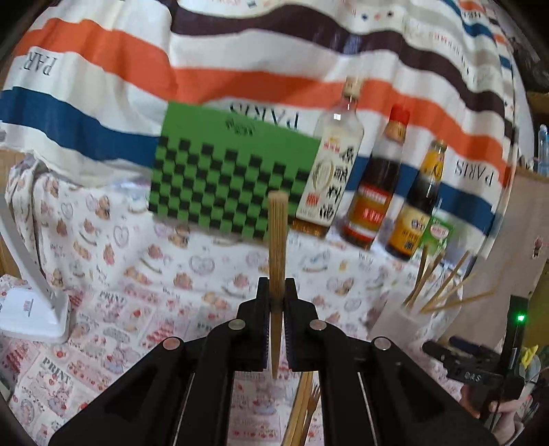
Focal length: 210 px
camera-to-pixel (412, 254) distance = 13.5 in
the tabletop @ (113, 308) depth value = 8.9 in
more remote of pixel (141, 181) and pixel (170, 188) = pixel (141, 181)
the wooden fork @ (314, 405) depth estimate = 7.3 in
pixel (321, 162) depth value = 10.8 in
pixel (247, 380) depth = 8.0 in
deeper of pixel (198, 179) and pixel (406, 255) = pixel (406, 255)
